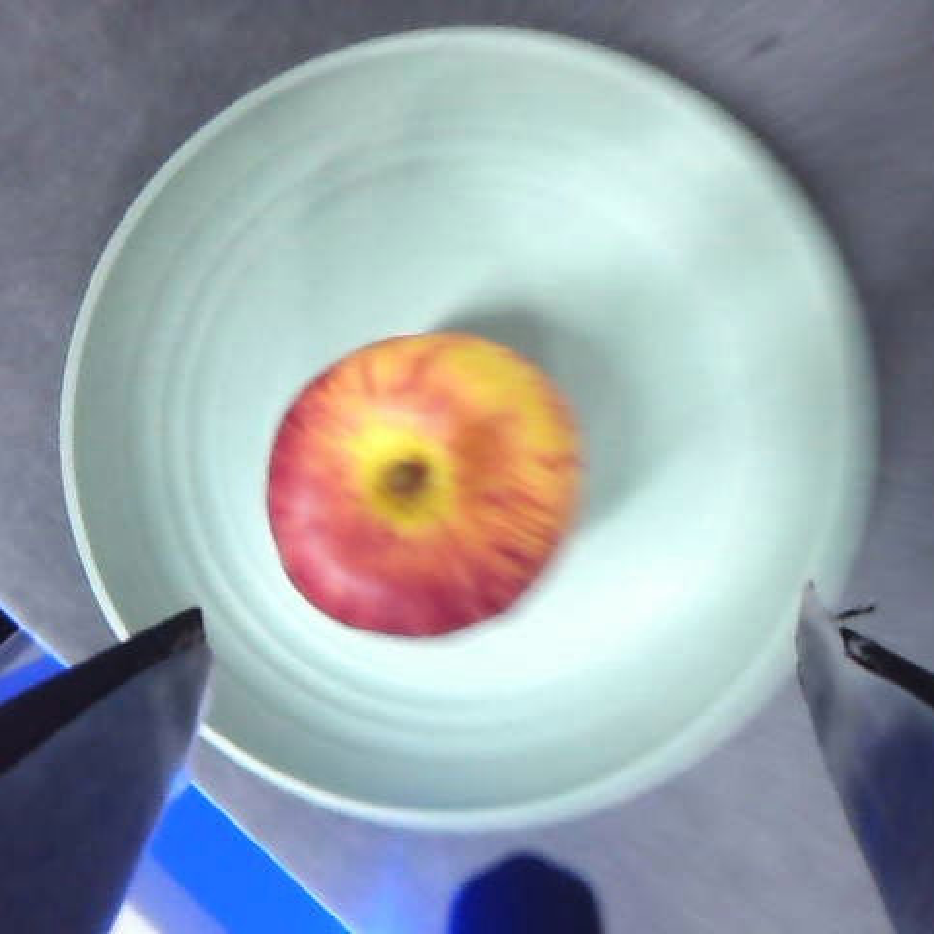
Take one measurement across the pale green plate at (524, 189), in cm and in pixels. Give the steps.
Real size ≈ 19.8 cm
Edges: (212, 120), (728, 731)
Size in pixels = √((728 - 212)² + (731 - 120)²) = 800 px
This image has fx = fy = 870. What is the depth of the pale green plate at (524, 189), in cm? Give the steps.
Depth = focal length · real size / size in pixels = 870 · 19.8 / 800 = 21.5 cm
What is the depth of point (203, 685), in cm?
11.7
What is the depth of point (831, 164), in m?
0.230
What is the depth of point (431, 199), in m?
0.231
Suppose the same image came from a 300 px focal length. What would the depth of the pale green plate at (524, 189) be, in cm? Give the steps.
Depth = focal length · real size / size in pixels = 300 · 19.8 / 800 = 7.4 cm
